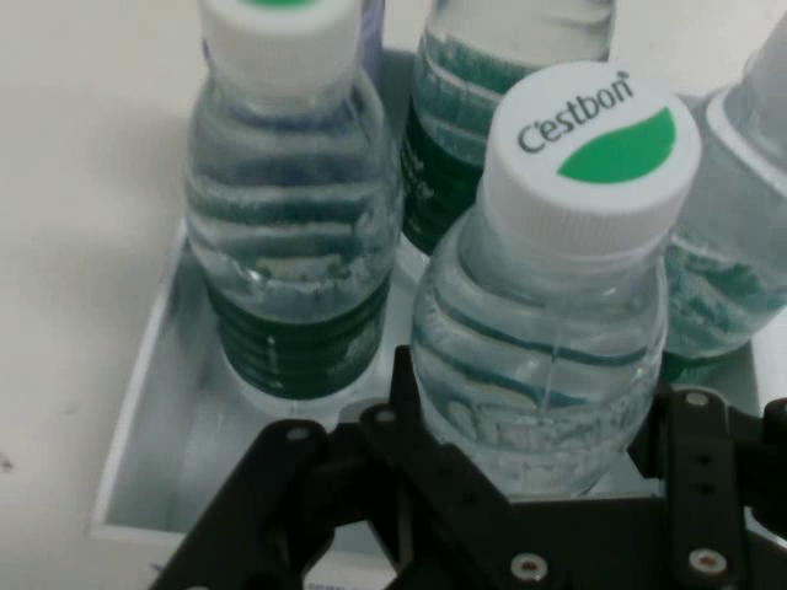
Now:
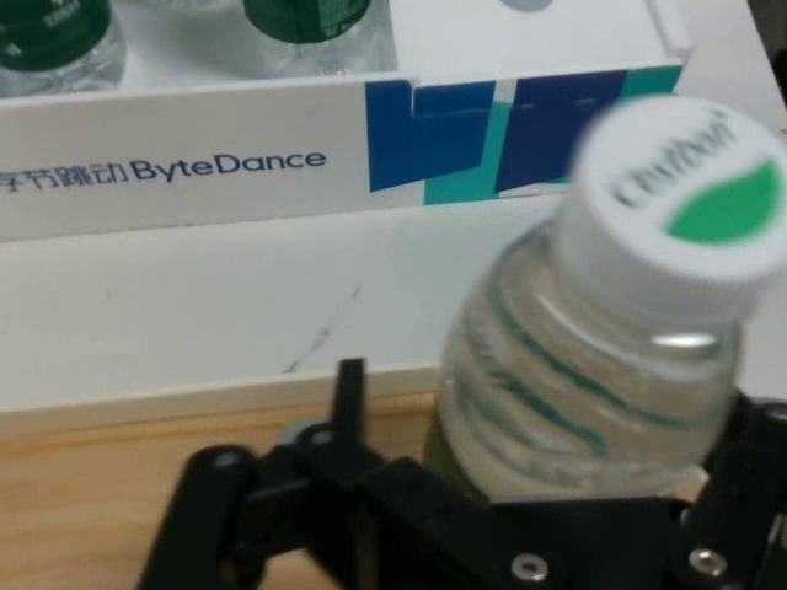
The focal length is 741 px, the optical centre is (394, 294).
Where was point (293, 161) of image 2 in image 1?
out of view
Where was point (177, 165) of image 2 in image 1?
out of view
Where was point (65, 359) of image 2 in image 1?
out of view
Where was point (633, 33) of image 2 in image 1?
out of view
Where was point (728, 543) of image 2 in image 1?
on the gripper
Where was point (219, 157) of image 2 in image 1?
out of view
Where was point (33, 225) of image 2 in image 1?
out of view
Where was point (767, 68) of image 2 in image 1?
out of view
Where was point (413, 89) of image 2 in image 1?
out of view
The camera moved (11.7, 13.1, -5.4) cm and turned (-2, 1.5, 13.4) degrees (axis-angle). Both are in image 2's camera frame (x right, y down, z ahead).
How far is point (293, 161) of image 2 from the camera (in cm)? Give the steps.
Same point in image 1: out of view, so can't triangulate
Depth by eye ~ 29.5 cm
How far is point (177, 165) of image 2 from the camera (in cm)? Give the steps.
Same point in image 1: out of view, so can't triangulate
Depth by eye ~ 28.9 cm
